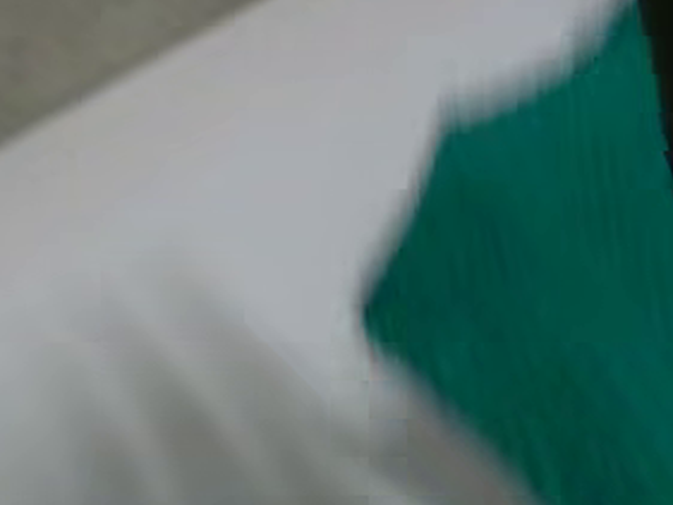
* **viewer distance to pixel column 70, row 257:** 40.1 cm
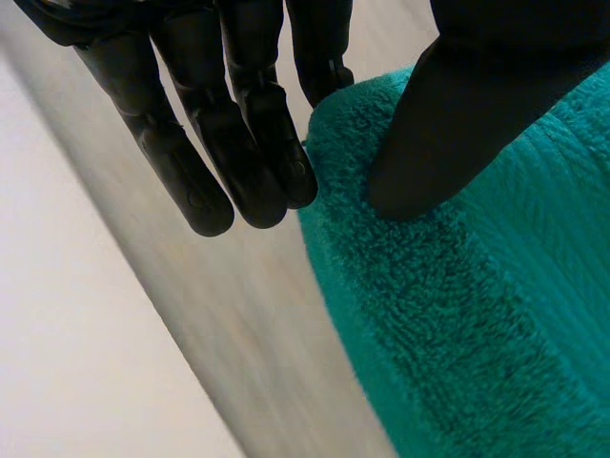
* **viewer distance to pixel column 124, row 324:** 52.8 cm
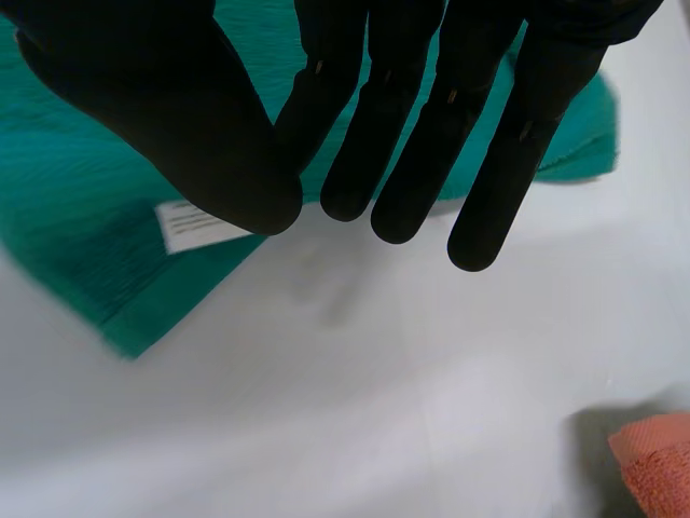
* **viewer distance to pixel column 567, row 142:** 33.2 cm
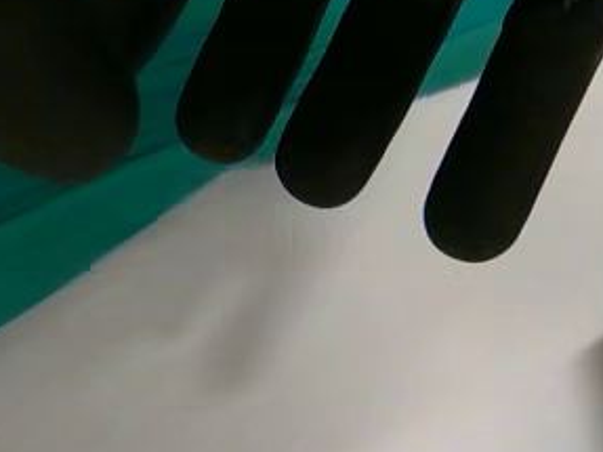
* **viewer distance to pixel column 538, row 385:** 26.2 cm
